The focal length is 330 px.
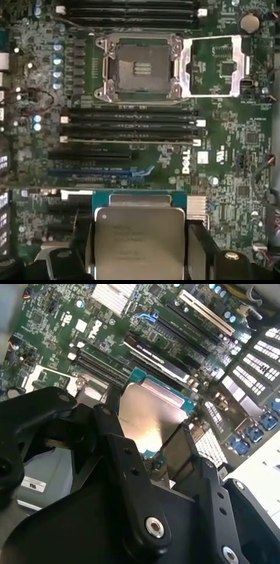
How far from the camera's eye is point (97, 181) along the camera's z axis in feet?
1.16

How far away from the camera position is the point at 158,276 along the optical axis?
0.16 meters

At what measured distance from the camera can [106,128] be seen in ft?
1.16

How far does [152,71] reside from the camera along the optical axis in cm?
35.5

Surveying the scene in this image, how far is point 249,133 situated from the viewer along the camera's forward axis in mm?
371

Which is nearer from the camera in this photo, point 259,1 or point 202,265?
point 202,265

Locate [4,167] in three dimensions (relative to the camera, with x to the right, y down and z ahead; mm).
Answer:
(-142, 29, 334)

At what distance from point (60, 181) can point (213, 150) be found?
0.17 m

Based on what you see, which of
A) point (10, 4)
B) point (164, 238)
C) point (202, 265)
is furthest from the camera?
point (10, 4)

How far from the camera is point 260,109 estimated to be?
37.1 centimetres

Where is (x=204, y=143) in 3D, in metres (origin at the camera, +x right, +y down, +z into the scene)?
(0.070, 0.004, 0.368)

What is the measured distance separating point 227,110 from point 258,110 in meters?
0.04

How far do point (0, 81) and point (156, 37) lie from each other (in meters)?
0.17

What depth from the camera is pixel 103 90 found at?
35.1 cm

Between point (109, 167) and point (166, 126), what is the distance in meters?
0.08

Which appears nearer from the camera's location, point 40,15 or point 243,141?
point 40,15

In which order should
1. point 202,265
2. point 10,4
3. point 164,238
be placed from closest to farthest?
point 202,265 → point 164,238 → point 10,4

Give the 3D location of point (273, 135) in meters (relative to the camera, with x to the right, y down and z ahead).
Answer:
(0.153, -0.005, 0.388)

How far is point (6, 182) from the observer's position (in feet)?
1.02

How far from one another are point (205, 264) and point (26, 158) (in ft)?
0.91

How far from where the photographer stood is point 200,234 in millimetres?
143

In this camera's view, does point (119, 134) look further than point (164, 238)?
Yes

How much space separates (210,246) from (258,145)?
10.53 inches
